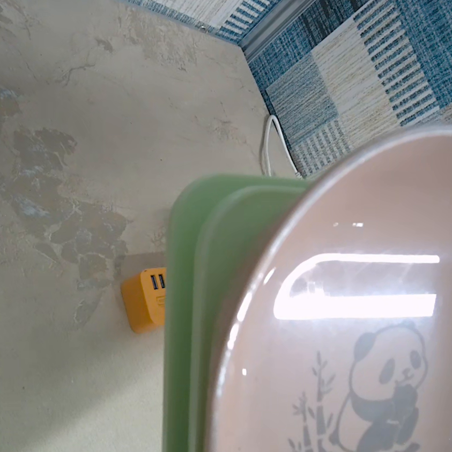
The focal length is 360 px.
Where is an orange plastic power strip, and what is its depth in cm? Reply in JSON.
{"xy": [142, 289], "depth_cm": 31.3}
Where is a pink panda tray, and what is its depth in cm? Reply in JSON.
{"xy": [428, 358], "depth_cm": 12.9}
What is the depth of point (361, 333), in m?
0.120
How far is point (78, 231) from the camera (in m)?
0.316
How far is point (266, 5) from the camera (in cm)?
66.9
